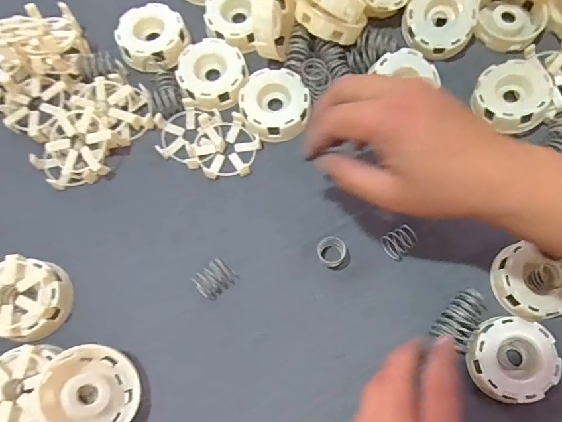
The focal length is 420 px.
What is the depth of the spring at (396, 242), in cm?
36.0
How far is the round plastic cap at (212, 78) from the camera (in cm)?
39.4
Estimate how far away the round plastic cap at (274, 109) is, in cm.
38.6
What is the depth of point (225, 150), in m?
0.377
